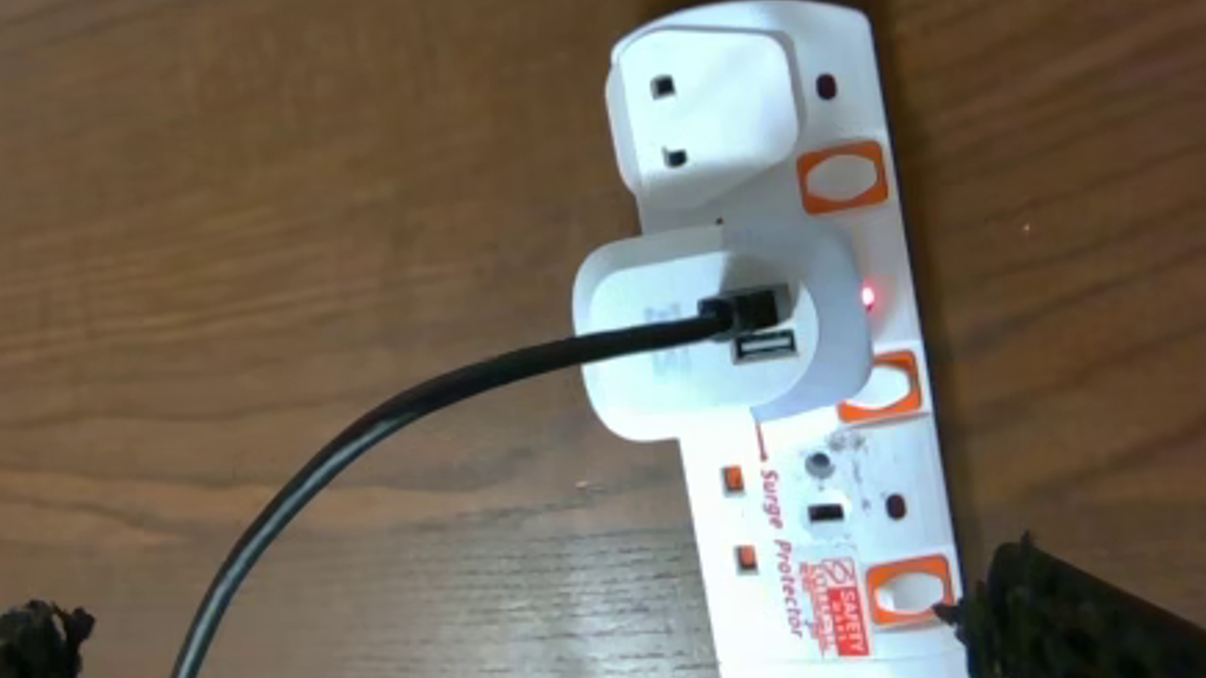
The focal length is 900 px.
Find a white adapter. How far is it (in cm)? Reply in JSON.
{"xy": [748, 103], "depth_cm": 22.9}
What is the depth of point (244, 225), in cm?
32.1
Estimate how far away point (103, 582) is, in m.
0.363
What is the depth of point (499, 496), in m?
0.297
